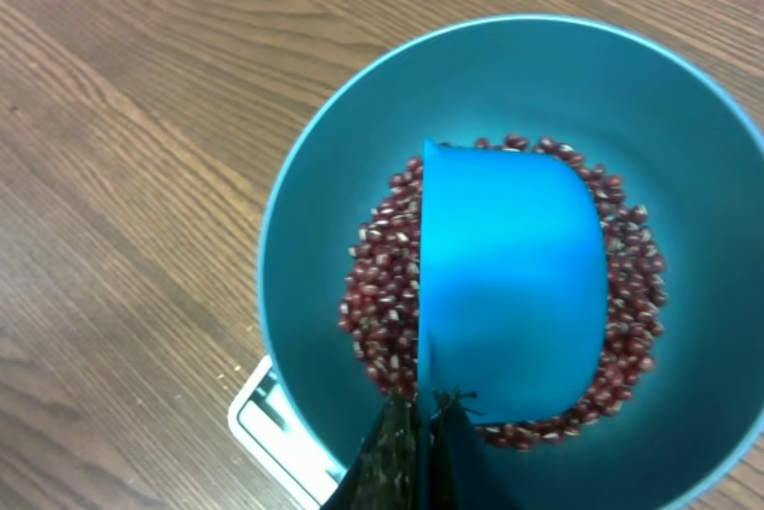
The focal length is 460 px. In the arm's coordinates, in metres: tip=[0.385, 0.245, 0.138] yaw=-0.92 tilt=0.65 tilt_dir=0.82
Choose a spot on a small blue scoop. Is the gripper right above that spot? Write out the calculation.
Small blue scoop: at (512, 250)
Going straight down, the gripper lands at: (471, 379)
Offset right in the image ~ 0.017 m
Offset up in the image ~ 0.037 m
Image right, in the arm's axes = (cos(yaw), sin(yaw)) = (cos(-0.92), sin(-0.92)) = (0.606, -0.796)
Image up, in the arm's axes = (-sin(yaw), cos(yaw)) = (0.796, 0.606)
Move = offset right * image right + offset up * image up = 0.017 * (0.606, -0.796) + 0.037 * (0.796, 0.606) = (0.040, 0.009) m
New position = tip + move = (0.385, 0.245) + (0.040, 0.009) = (0.425, 0.254) m
Distance to move = sqrt(0.040**2 + 0.009**2) = 0.041 m
Lined up (within 0.02 m)? 0.041 >= 0.02, so no
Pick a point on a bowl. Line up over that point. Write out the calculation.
Bowl: at (534, 75)
Going straight down, the gripper lands at: (471, 379)
Offset right in the image ~ 0.030 m
Offset up in the image ~ 0.118 m
Image right, in the arm's axes = (cos(yaw), sin(yaw)) = (cos(-0.92), sin(-0.92)) = (0.606, -0.796)
Image up, in the arm's axes = (-sin(yaw), cos(yaw)) = (0.796, 0.606)
Move = offset right * image right + offset up * image up = 0.030 * (0.606, -0.796) + 0.118 * (0.796, 0.606) = (0.112, 0.048) m
New position = tip + move = (0.385, 0.245) + (0.112, 0.048) = (0.497, 0.293) m
Distance to move = sqrt(0.112**2 + 0.048**2) = 0.122 m
Lined up before the move (within 0.02 m)? 0.122 >= 0.02, so no
